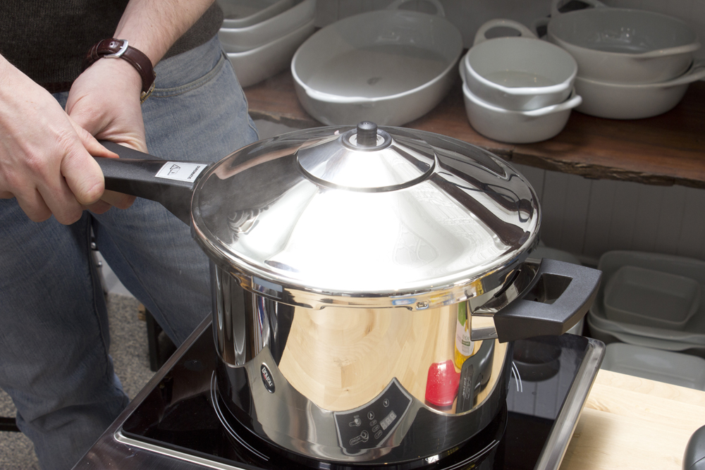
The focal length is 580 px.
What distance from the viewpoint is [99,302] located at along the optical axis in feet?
2.75

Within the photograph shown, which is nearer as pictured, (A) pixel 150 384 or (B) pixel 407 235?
(B) pixel 407 235

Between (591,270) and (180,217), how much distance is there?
1.10ft

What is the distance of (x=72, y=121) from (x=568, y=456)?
1.78 feet

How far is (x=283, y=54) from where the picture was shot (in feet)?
4.47

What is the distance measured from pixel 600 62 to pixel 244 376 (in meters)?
0.96

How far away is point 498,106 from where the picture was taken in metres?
1.08

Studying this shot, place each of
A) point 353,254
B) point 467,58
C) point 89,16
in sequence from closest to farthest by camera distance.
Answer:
point 353,254 < point 89,16 < point 467,58

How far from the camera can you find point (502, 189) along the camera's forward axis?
1.50ft

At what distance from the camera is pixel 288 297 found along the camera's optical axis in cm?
38

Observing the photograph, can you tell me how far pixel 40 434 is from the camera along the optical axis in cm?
84

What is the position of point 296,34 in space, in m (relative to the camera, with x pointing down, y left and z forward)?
(-0.47, 0.13, 1.37)

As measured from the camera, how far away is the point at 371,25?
1.39 meters

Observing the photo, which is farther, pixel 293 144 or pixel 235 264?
pixel 293 144

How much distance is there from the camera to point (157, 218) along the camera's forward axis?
2.45ft

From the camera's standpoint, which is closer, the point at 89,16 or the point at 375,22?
the point at 89,16

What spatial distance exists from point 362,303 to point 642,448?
12.5 inches

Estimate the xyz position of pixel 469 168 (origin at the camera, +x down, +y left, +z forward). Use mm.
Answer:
(-54, -95, 468)

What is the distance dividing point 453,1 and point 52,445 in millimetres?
1276

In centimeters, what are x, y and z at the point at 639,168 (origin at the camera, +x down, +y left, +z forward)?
(-12, -51, 103)

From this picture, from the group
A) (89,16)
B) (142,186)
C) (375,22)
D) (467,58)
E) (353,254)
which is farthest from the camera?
(375,22)

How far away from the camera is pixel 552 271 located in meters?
0.45

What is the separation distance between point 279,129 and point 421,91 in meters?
0.72
